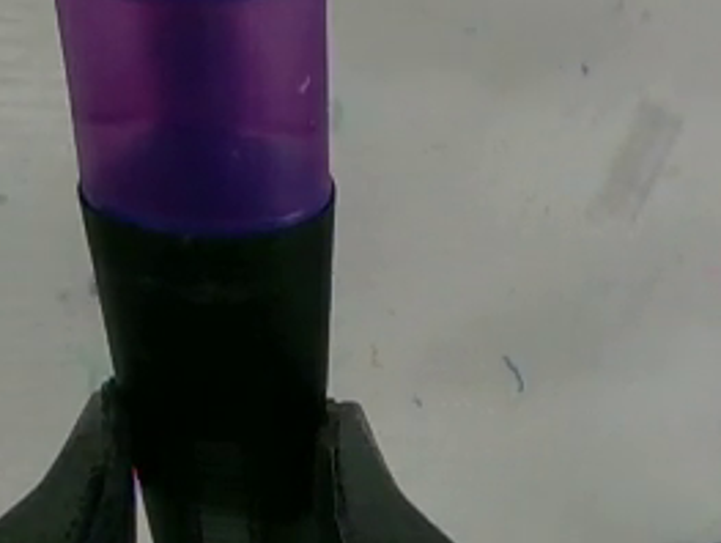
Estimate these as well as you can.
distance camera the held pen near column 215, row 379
Its depth is about 121 mm.
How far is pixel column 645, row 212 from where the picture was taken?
Depth: 390 mm.
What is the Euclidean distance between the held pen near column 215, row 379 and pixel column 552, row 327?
Somewhere around 284 mm.
